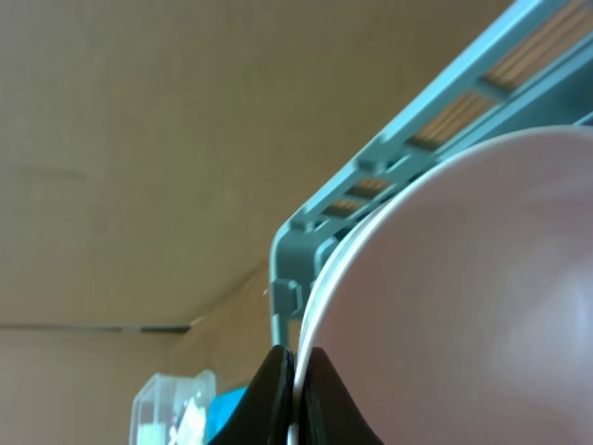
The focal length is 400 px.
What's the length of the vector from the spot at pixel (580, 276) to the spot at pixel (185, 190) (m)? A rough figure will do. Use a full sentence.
The distance of the spot at pixel (580, 276) from the spot at pixel (185, 190) is about 0.35 m.
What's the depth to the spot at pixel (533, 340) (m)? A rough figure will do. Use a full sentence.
The spot at pixel (533, 340) has a depth from the camera of 0.14 m.
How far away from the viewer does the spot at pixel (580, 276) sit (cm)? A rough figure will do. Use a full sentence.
Along the camera's viewing axis, the spot at pixel (580, 276) is 13 cm out.
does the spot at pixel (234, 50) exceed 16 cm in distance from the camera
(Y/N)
Y.
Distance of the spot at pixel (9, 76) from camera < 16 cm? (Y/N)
N.
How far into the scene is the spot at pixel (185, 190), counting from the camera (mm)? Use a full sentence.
The z-distance from the camera to the spot at pixel (185, 190) is 413 mm.
